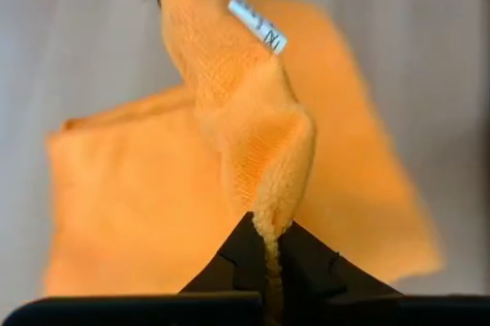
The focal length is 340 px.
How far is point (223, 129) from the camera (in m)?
0.115
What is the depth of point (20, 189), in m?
0.262
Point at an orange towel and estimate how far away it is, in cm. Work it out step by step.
Position in the image: (203, 153)
Opposite edges: (47, 143), (383, 133)
Size in pixels = √((383 − 47)² + (143 − 133)²) = 336 px
Physical size ≈ 24.8 cm
Distance from the camera = focal length × physical size ÷ size in pixels = 340 × 24.8 ÷ 336 = 25.1 cm
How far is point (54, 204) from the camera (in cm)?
25.3
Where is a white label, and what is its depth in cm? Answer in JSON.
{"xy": [257, 24], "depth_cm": 11.6}
